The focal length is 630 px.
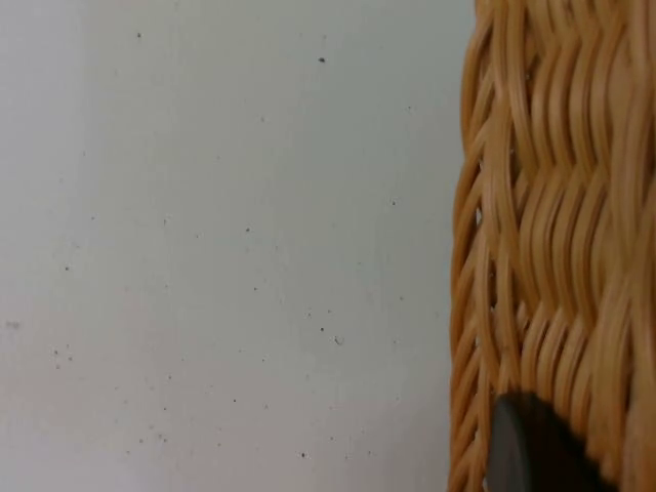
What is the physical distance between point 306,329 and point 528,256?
0.277 feet

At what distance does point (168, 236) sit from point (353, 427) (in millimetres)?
77

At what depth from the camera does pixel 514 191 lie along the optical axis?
11.4 centimetres

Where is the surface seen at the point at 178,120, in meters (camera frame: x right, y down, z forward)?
(-0.041, -0.037, 0.169)

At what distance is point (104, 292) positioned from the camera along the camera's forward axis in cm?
16.0

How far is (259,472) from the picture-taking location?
0.177 m

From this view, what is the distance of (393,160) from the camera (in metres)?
0.185

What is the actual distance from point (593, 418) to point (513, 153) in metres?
0.048

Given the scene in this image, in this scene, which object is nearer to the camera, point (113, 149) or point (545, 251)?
point (545, 251)

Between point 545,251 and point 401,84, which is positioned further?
point 401,84

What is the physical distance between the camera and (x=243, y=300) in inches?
6.91

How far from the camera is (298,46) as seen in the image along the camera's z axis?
0.178m

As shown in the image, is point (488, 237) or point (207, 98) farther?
point (207, 98)

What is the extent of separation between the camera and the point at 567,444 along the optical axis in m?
0.094

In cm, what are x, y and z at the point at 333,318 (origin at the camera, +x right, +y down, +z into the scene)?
(0.1, 1.8, 18.3)

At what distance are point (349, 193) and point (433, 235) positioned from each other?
0.029m

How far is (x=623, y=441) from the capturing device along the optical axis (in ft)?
0.288

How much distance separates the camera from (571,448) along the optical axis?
92 millimetres

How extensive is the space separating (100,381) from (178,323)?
0.024 metres

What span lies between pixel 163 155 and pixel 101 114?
0.018 meters

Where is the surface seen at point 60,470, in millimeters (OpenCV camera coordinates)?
(-66, 52, 155)
